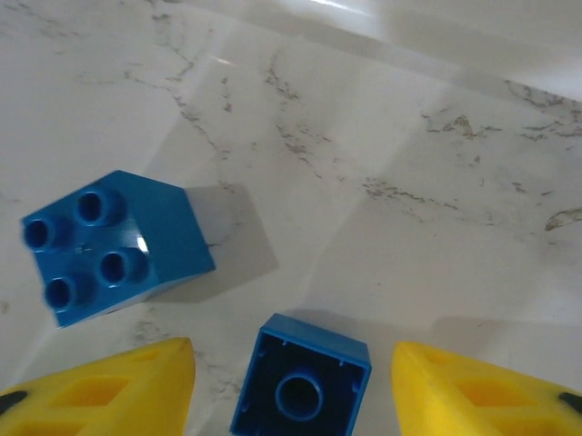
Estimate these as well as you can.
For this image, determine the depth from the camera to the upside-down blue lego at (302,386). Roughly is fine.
10cm.
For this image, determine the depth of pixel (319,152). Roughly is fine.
12cm.
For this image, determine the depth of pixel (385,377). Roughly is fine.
12cm.
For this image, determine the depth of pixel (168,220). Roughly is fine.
11cm.
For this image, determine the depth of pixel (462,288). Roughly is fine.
11cm.
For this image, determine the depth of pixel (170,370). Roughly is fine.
8cm.
